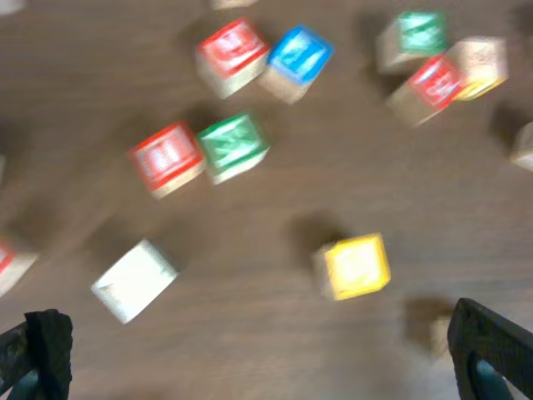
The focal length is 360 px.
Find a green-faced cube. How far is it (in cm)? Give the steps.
Position in the image: (234, 146)
Opposite edges: (207, 158), (259, 134)
Span in the image = √((259 − 207)² + (158 − 134)²) = 57 px
Real span ≈ 3.7 cm
Distance from the camera = focal length × real span / span in the image = 360 × 3.7 / 57 = 23.4 cm
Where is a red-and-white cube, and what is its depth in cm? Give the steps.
Position in the image: (168, 159)
Opposite edges: (142, 175), (195, 143)
Span in the image = √((195 − 142)² + (175 − 143)²) = 62 px
Real span ≈ 4.0 cm
Distance from the camera = focal length × real span / span in the image = 360 × 4.0 / 62 = 23.2 cm
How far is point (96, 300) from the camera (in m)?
0.236
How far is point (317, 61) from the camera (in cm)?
24.4
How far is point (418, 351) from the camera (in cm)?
25.1
